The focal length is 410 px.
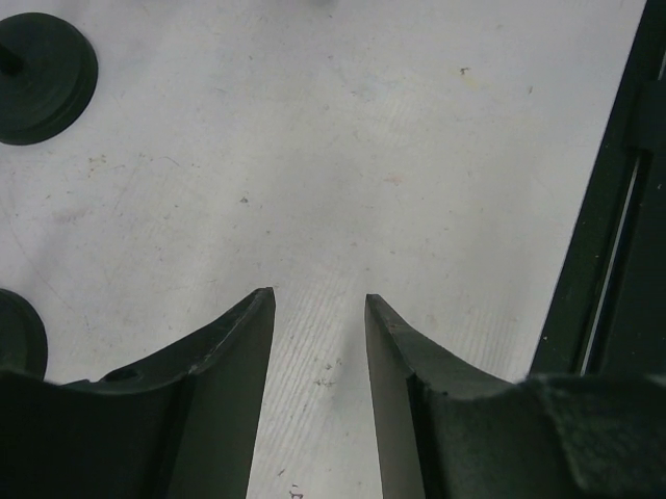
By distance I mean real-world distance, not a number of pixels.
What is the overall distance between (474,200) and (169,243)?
0.725ft

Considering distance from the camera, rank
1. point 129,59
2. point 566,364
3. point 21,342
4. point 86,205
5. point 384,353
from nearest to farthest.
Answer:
1. point 384,353
2. point 566,364
3. point 21,342
4. point 86,205
5. point 129,59

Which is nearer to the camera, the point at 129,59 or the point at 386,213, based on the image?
the point at 386,213

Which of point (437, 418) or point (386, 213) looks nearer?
point (437, 418)

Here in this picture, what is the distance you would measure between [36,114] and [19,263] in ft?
0.384

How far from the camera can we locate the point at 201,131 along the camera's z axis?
1.040 ft

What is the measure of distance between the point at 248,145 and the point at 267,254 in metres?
0.087

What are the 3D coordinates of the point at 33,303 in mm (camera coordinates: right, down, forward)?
(-221, 36, 301)

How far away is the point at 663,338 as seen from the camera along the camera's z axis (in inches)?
9.95

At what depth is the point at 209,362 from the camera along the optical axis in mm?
83

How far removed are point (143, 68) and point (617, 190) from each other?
0.375 metres

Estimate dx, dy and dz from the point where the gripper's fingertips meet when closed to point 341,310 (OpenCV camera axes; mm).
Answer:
(12, 21, 128)

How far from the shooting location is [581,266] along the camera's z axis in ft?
0.887

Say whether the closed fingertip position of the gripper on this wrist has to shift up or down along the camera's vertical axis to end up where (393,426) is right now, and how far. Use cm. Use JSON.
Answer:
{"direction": "down", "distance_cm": 1.7}

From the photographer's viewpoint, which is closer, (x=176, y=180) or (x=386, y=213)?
(x=386, y=213)

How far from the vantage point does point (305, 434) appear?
263 mm

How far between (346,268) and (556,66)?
216 mm

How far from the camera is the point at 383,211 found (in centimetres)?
28.9

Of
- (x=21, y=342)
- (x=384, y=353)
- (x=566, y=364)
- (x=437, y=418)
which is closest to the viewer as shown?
(x=437, y=418)

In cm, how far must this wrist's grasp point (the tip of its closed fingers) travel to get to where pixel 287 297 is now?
13.6

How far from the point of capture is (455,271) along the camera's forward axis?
0.275 metres

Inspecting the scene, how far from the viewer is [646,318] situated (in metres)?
0.257

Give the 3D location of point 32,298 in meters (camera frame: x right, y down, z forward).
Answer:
(-0.223, 0.033, 0.302)

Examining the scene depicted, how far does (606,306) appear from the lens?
0.867 ft

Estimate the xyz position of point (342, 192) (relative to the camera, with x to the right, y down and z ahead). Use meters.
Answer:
(0.009, -0.044, 0.295)

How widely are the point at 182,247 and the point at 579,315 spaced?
0.906 ft

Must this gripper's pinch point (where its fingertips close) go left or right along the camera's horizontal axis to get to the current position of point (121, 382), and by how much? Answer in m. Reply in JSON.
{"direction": "left", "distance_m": 0.031}
